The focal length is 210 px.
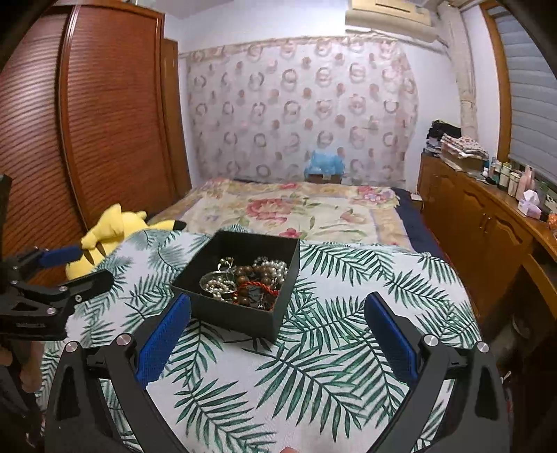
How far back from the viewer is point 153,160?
3.641ft

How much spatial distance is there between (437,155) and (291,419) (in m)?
2.095

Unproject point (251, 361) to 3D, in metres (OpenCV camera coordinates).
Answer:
(-0.028, 0.135, 0.201)

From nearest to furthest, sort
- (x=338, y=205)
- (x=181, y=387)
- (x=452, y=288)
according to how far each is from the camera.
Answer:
(x=181, y=387) → (x=452, y=288) → (x=338, y=205)

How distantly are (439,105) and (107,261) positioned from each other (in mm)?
2509

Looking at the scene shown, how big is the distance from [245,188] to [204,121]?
1.175 meters

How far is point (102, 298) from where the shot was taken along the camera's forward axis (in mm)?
270

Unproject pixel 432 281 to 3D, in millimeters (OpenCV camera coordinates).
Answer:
(243, 71, 266)

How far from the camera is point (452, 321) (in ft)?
0.653

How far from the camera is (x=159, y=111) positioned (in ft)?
3.432

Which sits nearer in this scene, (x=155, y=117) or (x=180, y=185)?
(x=155, y=117)

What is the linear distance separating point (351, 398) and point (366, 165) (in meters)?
2.058

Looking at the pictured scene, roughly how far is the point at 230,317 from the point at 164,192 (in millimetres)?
1296

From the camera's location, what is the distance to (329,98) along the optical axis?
1.649 metres

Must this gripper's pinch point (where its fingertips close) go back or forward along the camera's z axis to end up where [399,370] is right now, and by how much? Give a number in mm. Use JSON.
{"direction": "back", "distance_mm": 67}

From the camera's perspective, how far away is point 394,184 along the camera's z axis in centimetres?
186.2

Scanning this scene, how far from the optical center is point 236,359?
0.665ft

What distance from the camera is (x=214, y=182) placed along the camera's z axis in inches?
58.91

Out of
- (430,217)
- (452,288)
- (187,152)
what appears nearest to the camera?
(452,288)

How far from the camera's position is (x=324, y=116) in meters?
1.756

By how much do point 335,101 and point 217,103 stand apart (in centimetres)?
116.3

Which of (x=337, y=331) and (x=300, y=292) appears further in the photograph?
(x=300, y=292)

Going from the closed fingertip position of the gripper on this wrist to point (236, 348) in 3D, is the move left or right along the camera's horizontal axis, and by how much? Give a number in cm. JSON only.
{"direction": "left", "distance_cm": 4.7}

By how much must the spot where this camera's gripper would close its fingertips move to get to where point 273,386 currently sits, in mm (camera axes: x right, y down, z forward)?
(-5, 114, 45)

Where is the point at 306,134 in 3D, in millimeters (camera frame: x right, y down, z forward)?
(282, -961, 1883)

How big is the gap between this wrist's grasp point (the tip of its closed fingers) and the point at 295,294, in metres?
0.158

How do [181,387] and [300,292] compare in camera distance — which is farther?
[300,292]
